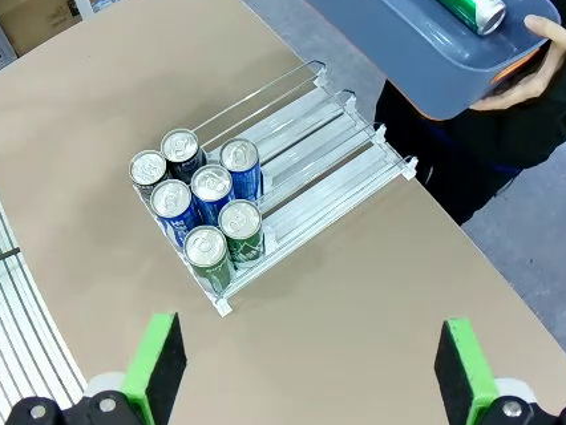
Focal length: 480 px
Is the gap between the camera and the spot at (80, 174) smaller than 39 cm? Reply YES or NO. NO
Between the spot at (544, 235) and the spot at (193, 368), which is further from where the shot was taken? spot at (544, 235)
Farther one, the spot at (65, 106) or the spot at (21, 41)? spot at (21, 41)
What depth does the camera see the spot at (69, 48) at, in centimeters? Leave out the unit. 86.7
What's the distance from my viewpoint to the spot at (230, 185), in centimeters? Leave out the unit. 59.2
